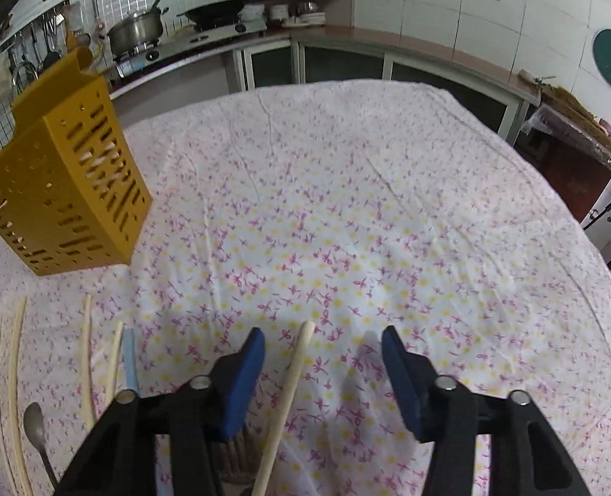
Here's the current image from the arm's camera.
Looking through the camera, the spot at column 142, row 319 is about 0.149m away.
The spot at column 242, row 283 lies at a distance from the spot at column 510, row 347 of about 0.175m.
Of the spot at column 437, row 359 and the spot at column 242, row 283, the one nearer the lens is the spot at column 437, row 359.
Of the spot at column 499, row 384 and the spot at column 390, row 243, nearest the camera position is the spot at column 499, row 384.
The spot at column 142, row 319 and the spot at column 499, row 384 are 0.225m apart.
